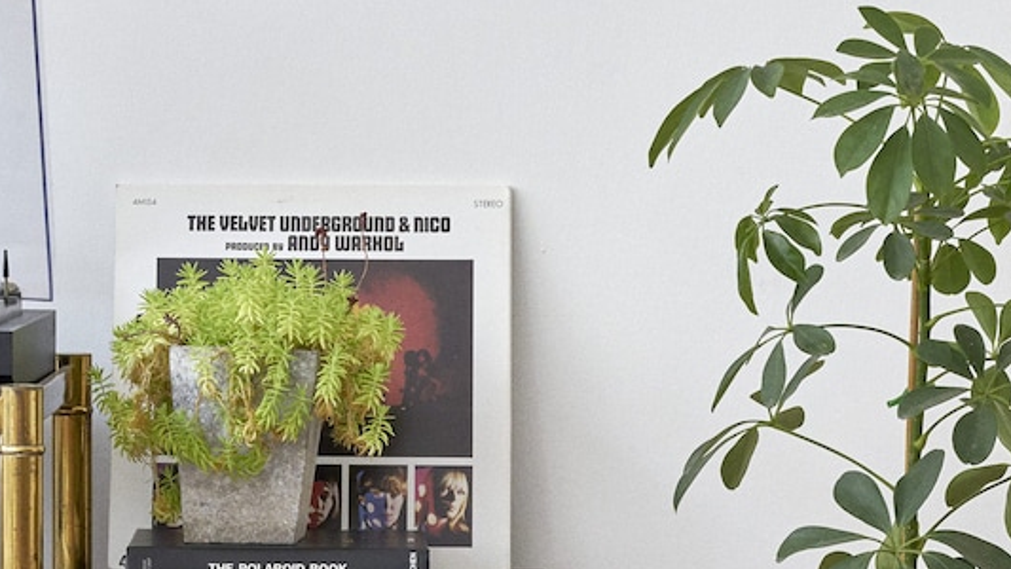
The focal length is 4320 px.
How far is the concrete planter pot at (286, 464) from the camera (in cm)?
313.1
